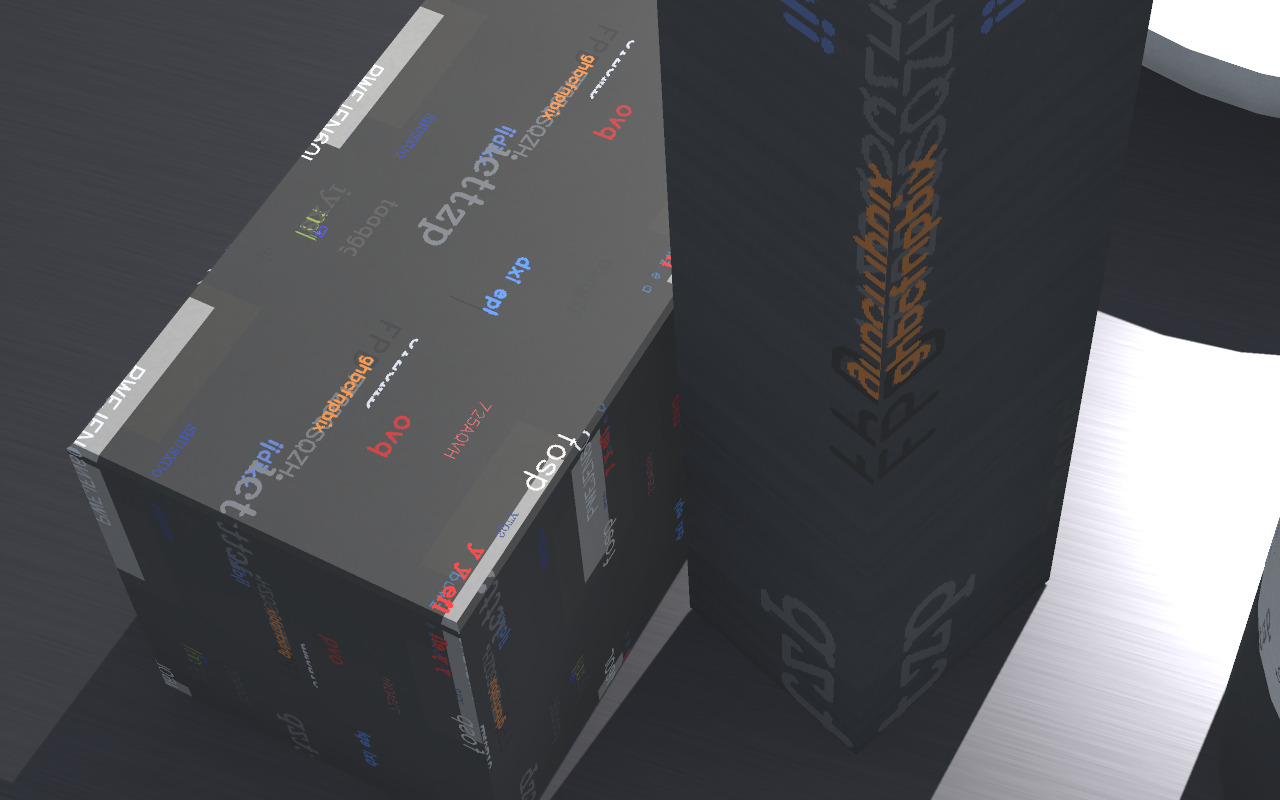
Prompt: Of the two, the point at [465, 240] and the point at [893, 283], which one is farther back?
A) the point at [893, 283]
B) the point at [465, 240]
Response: B

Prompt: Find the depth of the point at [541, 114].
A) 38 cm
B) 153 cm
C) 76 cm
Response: A

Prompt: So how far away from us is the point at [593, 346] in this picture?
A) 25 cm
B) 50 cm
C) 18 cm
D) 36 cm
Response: D

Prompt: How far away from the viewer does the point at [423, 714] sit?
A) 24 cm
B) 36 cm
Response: B

